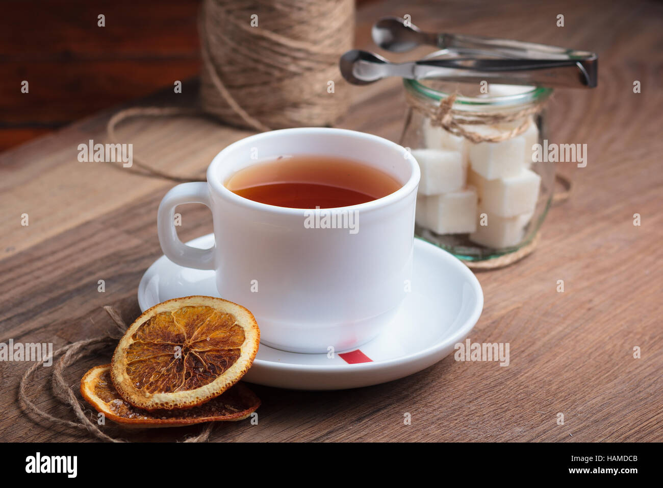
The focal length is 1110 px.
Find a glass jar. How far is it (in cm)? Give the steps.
Pixel: (481, 170)
Edge pixels: (466, 83), (491, 258)
Size in pixels = √((491 − 466)² + (258 − 83)²) = 177 px
Real size ≈ 8.5 cm
Depth = focal length × real size / size in pixels = 1110 × 8.5 / 177 = 53.3 cm
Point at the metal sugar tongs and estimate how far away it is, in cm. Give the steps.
Pixel: (468, 59)
Edge pixels: (345, 53), (596, 67)
Size in pixels = √((596 − 345)² + (67 − 53)²) = 251 px
Real size ≈ 12.3 cm
Depth = focal length × real size / size in pixels = 1110 × 12.3 / 251 = 54.4 cm
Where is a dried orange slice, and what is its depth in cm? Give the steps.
Pixel: (172, 417)
Edge pixels: (81, 393), (254, 411)
Size in pixels = √((254 − 81)² + (411 − 393)²) = 174 px
Real size ≈ 6.7 cm
Depth = focal length × real size / size in pixels = 1110 × 6.7 / 174 = 42.7 cm
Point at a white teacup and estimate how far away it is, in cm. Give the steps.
Pixel: (301, 255)
Edge pixels: (159, 207), (410, 271)
Size in pixels = √((410 − 159)² + (271 − 207)²) = 259 px
Real size ≈ 10.3 cm
Depth = focal length × real size / size in pixels = 1110 × 10.3 / 259 = 44.1 cm
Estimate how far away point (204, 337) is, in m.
0.426
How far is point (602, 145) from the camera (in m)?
0.678
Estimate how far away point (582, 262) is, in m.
0.550
